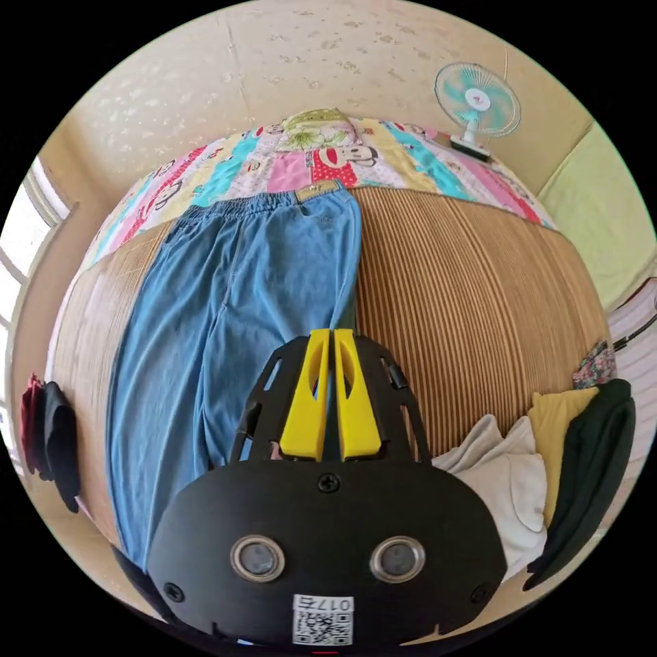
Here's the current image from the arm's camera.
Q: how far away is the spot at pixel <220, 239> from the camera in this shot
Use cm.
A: It's 23.6 centimetres away.
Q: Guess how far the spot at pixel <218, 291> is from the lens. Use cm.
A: I'd estimate 20.9 centimetres.
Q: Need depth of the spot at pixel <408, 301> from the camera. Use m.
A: That's 0.202 metres.
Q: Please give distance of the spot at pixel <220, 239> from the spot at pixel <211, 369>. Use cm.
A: Roughly 19.2 centimetres.
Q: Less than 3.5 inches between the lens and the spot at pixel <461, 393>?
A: No
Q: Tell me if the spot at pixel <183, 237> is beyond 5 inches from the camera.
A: Yes
